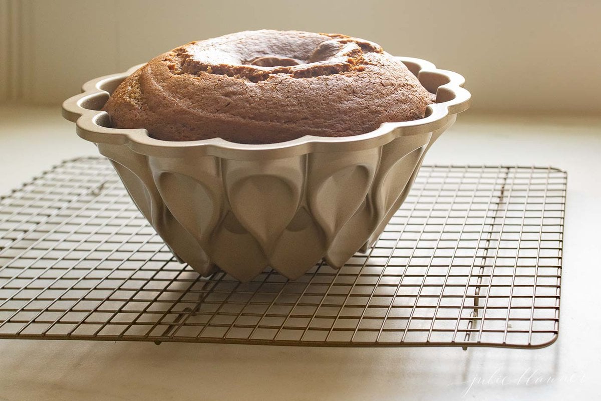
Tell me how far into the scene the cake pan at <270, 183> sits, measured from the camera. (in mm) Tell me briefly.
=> Roughly 671 mm.
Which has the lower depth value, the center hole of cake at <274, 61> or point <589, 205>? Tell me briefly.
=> the center hole of cake at <274, 61>
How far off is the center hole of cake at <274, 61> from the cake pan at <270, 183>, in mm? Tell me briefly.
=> Close to 129 mm.
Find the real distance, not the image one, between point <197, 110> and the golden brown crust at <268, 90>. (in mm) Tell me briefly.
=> Looks like 48 mm.
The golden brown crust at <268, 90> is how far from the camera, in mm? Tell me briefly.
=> Roughly 697 mm from the viewpoint.
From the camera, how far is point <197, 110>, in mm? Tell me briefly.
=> About 696 mm.
